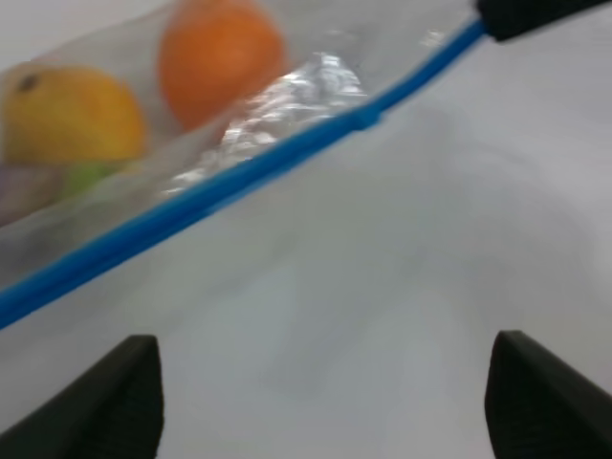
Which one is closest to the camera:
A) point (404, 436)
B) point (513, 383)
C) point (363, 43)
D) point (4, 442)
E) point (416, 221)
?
point (4, 442)

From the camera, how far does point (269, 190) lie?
33.9 cm

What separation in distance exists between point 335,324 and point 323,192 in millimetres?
84

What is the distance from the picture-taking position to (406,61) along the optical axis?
0.393 meters

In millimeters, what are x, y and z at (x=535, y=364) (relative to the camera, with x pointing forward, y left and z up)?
(104, -40, -23)

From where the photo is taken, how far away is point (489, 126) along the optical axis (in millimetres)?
363

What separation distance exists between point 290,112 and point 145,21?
0.478ft

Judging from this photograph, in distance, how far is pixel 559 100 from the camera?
0.373 m

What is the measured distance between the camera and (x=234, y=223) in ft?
1.070

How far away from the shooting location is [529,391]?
0.105 metres

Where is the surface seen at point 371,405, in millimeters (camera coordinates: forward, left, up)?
(272, -28, -81)

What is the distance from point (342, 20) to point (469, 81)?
4.04 inches

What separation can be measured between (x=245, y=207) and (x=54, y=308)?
0.367 feet

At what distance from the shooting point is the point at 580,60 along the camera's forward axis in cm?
39.1

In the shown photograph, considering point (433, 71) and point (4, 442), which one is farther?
point (433, 71)

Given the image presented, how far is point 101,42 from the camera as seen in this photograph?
406mm

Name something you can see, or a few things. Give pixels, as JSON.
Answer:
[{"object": "strip", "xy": [239, 177]}]

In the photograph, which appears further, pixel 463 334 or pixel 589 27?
pixel 589 27
